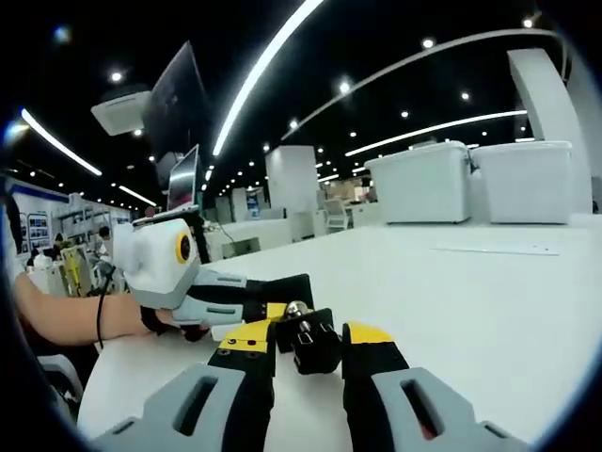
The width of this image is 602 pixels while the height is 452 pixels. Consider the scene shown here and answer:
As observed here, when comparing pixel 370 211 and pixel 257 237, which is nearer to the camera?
pixel 257 237

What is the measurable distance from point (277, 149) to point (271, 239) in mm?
3049

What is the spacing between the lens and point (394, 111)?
148.30 inches

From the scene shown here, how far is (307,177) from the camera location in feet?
15.134

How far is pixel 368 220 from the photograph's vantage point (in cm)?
292.2

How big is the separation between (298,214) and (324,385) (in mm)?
4255

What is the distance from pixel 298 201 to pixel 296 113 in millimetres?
1979

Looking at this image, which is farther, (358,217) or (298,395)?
(358,217)

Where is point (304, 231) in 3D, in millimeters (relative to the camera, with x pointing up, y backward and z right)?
(-82, -4345, -145)

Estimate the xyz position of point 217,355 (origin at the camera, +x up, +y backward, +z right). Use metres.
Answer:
(-0.053, -0.062, -0.038)

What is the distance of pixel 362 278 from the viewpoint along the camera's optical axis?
0.988 ft

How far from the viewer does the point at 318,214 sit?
393.2cm

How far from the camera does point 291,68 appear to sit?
7.573 feet

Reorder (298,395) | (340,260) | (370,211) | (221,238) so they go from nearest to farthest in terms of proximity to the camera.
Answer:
(298,395) → (340,260) → (221,238) → (370,211)

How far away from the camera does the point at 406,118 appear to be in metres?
3.953

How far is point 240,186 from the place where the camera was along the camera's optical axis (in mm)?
5500

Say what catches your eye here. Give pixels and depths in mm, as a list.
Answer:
- desktop (470, 301): 155 mm

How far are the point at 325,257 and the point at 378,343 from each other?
397 mm
